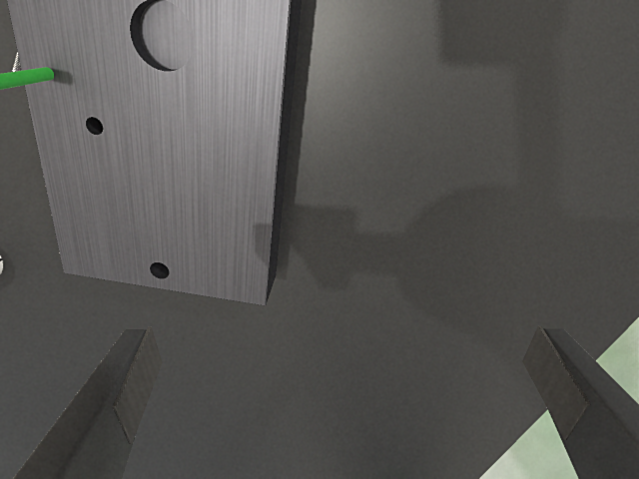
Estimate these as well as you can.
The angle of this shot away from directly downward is 29 degrees.
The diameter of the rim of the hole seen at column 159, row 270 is 0.9 cm.
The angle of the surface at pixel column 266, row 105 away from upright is 90 degrees.
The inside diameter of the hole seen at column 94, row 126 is 0.7 cm.
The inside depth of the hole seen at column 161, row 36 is 0.7 cm.
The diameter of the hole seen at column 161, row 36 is 2.2 cm.
